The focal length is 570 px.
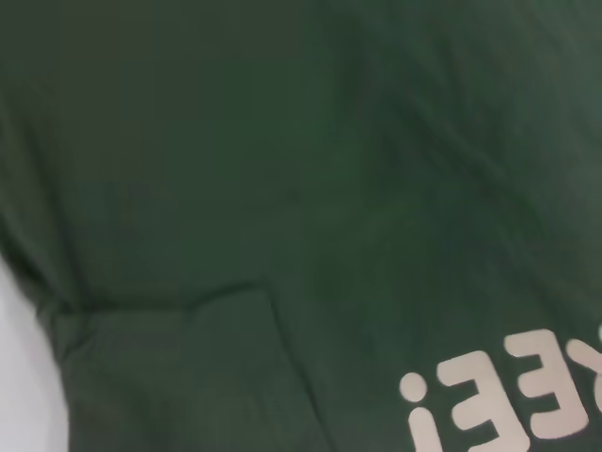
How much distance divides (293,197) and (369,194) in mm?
43

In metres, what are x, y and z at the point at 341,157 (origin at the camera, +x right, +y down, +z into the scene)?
(0.026, -0.040, 0.315)

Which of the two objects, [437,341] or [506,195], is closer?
[437,341]

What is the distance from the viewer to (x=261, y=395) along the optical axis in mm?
257

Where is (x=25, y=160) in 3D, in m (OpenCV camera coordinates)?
(-0.122, -0.032, 0.263)

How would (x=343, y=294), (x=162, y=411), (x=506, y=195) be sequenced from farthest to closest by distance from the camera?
(x=506, y=195) > (x=343, y=294) > (x=162, y=411)

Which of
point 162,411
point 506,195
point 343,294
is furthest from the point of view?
point 506,195

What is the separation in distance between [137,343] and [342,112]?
169mm

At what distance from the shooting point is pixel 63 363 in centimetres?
24.6

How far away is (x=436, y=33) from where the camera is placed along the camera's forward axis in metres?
0.366

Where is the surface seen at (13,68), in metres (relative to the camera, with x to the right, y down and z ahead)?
(-0.137, -0.079, 0.281)

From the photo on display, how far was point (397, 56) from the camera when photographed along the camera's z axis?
0.351 meters

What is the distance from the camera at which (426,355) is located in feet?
0.938

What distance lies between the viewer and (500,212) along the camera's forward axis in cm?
32.9

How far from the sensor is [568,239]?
1.092 feet

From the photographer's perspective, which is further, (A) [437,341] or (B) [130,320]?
(A) [437,341]

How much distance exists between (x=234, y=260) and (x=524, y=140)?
0.648ft

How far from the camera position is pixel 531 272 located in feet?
1.046

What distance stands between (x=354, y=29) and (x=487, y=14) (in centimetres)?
10.1

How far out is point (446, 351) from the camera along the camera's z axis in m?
0.290

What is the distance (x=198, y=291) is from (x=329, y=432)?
8.7 centimetres

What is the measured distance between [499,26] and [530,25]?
0.025 m
